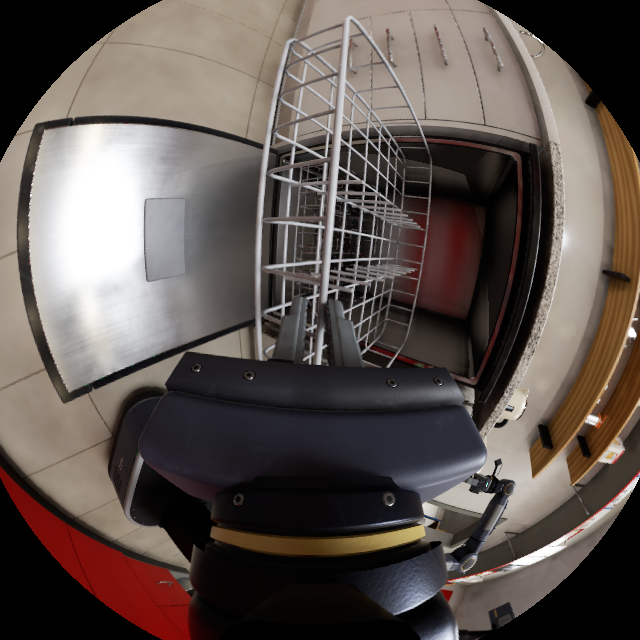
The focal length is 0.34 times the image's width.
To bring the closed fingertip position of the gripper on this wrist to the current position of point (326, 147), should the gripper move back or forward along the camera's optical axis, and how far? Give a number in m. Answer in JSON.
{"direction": "forward", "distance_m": 0.048}

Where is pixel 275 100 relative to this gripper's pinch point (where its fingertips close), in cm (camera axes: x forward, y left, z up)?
(-3.9, 4.0, 20.1)

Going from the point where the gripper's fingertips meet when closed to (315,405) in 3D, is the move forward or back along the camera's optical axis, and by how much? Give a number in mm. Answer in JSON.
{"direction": "back", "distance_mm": 102}

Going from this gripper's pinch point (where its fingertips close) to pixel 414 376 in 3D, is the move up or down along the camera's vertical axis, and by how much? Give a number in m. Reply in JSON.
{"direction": "down", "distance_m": 0.030}

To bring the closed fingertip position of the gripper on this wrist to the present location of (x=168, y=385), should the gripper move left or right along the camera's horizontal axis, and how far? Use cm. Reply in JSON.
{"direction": "left", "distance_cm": 4.9}

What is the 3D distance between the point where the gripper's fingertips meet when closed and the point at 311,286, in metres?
0.772

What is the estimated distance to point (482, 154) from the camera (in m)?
0.289

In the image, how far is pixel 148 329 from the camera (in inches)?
14.97

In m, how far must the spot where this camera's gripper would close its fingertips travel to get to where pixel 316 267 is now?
0.124

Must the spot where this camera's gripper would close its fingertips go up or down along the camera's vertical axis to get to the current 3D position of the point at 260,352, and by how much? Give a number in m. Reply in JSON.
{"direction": "down", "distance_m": 0.042}

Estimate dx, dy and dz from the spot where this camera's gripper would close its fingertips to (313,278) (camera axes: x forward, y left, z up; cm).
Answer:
(-0.8, 0.2, 2.3)

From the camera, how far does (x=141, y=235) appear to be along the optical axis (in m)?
0.311

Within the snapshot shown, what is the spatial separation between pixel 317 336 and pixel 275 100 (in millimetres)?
229

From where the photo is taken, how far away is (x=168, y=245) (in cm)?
36.4

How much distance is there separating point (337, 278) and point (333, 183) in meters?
0.129

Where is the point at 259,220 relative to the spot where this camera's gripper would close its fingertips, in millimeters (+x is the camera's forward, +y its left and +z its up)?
(8, 51, 80)

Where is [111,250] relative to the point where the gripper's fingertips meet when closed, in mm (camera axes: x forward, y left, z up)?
(99, 405, 128)

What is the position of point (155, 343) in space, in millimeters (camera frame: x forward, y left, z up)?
(402, 388, -55)

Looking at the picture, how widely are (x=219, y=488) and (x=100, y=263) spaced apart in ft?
1.561

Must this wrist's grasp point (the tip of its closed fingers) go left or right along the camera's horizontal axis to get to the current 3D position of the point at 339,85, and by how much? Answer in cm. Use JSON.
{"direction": "right", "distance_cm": 1.7}
